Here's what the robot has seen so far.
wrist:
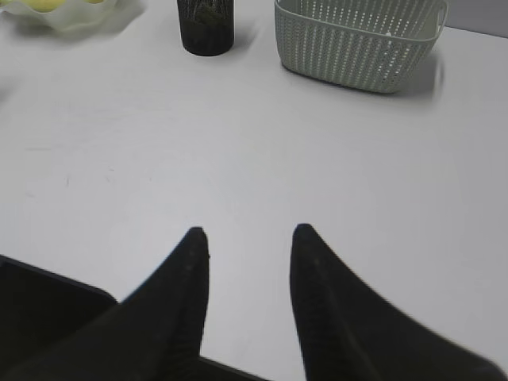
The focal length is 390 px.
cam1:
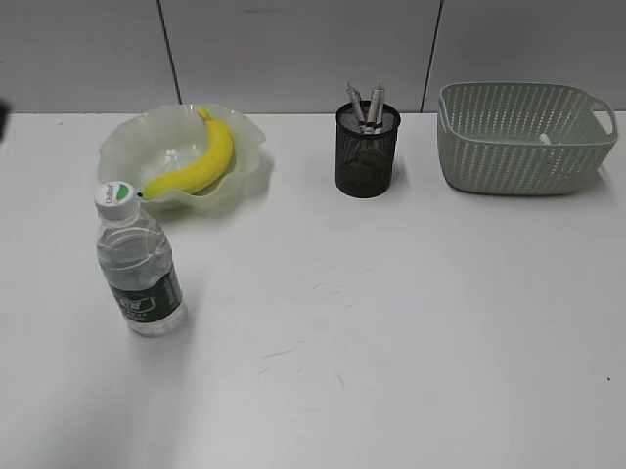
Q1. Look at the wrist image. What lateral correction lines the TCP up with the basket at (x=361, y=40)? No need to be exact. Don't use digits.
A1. right by one hundred thirty-two millimetres

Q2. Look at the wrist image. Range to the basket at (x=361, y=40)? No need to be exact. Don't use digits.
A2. four hundred forty-six millimetres

